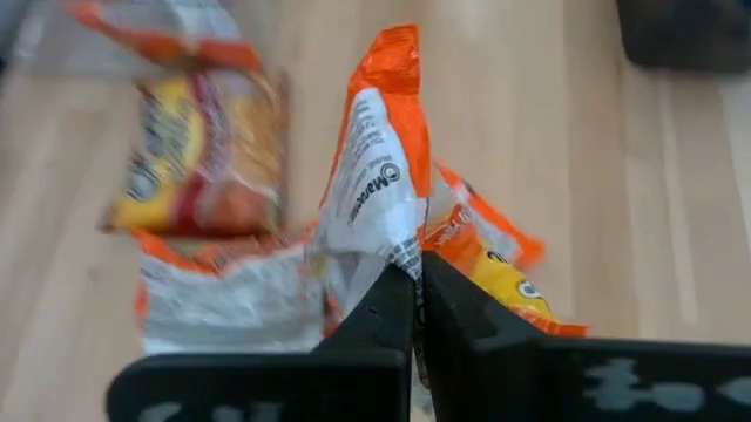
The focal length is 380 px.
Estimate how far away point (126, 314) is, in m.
0.263
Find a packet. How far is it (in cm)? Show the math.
Position in the image: (202, 189)
Endpoints: (178, 36), (178, 233)
Apparent span = 233 - 36 = 197 px
Real span ≈ 14.6 cm
Distance = focal length · real span / apparent span = 380 · 14.6 / 197 = 28.2 cm
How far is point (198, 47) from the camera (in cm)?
28.8
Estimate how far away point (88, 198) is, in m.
0.287
